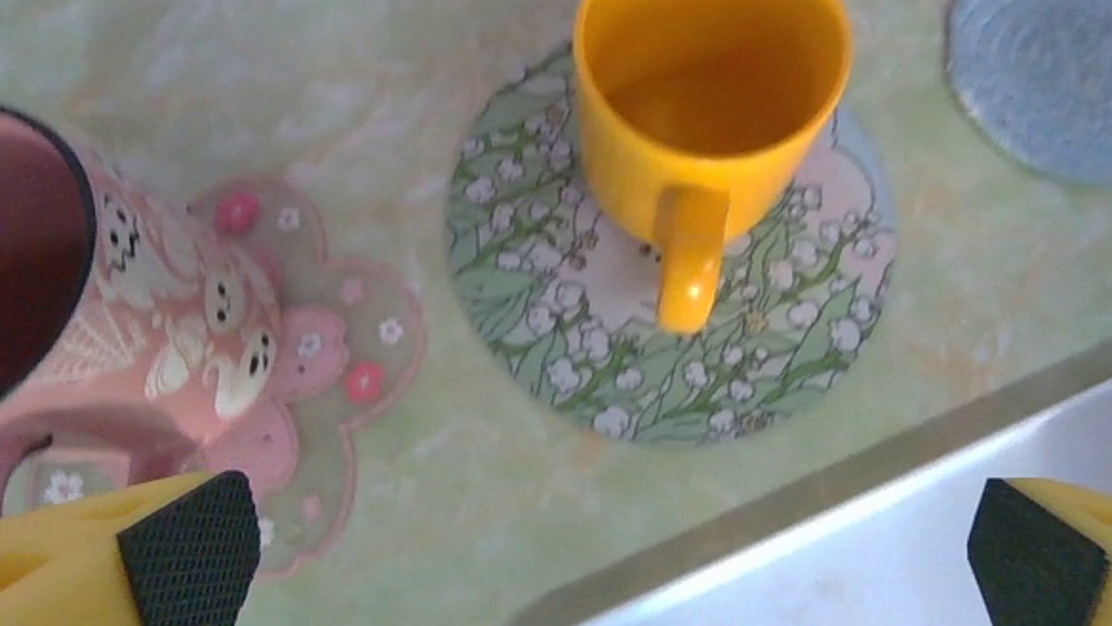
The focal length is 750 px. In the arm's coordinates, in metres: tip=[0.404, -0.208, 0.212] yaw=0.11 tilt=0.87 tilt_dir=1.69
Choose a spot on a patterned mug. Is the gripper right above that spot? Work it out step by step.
Patterned mug: pixel (107, 280)
Spot straight below the gripper: (611, 500)
Offset right in the image ≈ -0.124 m
Offset up in the image ≈ 0.046 m
Image right, in the arm's axes = (cos(yaw), sin(yaw)) = (cos(0.11), sin(0.11)) = (0.994, 0.110)
Image up, in the arm's axes = (-sin(yaw), cos(yaw)) = (-0.110, 0.994)
Move = offset right × image right + offset up × image up = -0.124 × (0.994, 0.110) + 0.046 × (-0.110, 0.994) = (-0.128, 0.032) m
New position = tip + move = (0.404, -0.208) + (-0.128, 0.032) = (0.276, -0.176) m
Distance to move = √((-0.128)² + 0.032²) = 0.132 m
Lined up (within 0.02 m)? 0.132 ≥ 0.02, so no
